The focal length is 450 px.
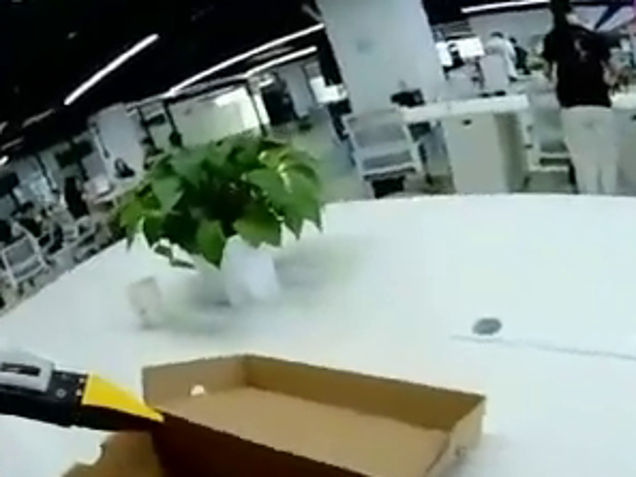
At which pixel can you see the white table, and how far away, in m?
(581, 356), 0.440 m

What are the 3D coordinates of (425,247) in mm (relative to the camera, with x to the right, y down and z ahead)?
(201, 11, 843)

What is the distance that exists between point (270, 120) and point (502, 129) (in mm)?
3638

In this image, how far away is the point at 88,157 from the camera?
5.773m

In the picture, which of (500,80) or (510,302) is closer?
(510,302)

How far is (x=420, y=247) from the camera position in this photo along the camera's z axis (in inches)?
33.49

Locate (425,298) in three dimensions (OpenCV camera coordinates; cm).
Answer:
(16.0, 8.4, 66.0)

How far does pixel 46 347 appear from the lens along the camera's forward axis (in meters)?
0.912

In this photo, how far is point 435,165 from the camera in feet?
11.673

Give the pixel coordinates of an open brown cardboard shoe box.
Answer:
[307,437]

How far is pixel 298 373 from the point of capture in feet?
1.589

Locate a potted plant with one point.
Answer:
(219, 204)

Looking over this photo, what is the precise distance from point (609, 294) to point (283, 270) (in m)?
0.610

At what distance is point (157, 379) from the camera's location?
42.8 centimetres

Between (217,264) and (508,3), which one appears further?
(508,3)

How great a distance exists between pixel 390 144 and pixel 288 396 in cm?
309.5

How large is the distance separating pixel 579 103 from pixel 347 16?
147.43 inches

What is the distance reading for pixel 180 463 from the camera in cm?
39.4

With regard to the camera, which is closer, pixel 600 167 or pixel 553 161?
pixel 600 167

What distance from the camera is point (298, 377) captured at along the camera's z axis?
1.586 ft
